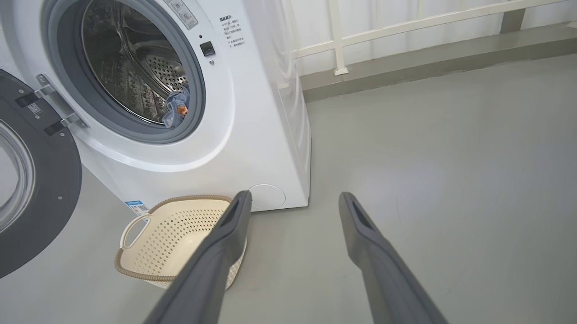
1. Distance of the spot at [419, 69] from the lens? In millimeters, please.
In this image, the depth of the spot at [419, 69] is roughly 1050 millimeters.
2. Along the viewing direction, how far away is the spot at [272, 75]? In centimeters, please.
The spot at [272, 75] appears at a camera distance of 43 centimeters.
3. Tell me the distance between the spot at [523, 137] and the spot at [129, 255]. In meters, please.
A straight line from the spot at [523, 137] to the spot at [129, 255] would be 1.12 meters long.
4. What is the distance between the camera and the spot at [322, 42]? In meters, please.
The range from the camera to the spot at [322, 42] is 1.12 meters.
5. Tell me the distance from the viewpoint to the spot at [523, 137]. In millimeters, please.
The z-distance from the camera to the spot at [523, 137] is 613 millimeters.
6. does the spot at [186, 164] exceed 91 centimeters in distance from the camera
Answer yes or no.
no
